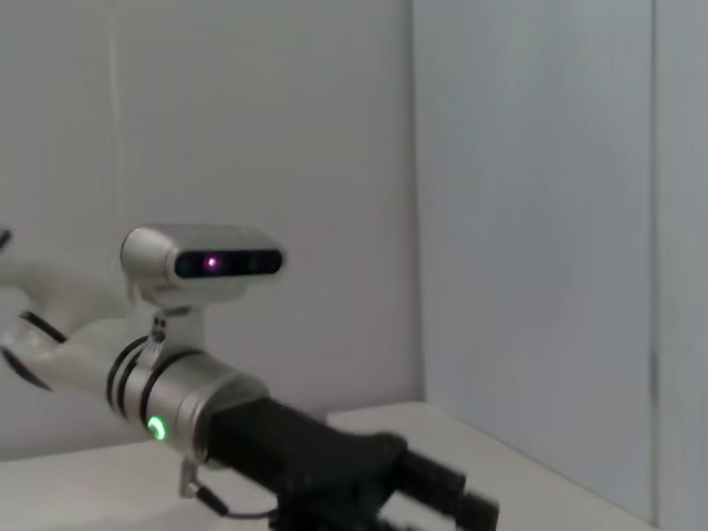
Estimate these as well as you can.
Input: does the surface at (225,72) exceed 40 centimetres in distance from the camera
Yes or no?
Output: Yes
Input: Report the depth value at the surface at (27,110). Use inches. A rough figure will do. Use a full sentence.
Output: The distance between the lens and the surface at (27,110) is 26 inches.
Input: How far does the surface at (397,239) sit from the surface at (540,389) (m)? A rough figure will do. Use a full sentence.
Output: Going straight from the surface at (540,389) to the surface at (397,239) covers 0.28 metres.
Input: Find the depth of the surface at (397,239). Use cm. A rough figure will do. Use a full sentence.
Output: In this image, the depth of the surface at (397,239) is roughly 86 centimetres.
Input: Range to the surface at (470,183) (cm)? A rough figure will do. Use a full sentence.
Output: The depth of the surface at (470,183) is 76 centimetres.
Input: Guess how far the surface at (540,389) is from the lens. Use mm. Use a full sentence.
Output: The distance from the camera to the surface at (540,389) is 687 millimetres.
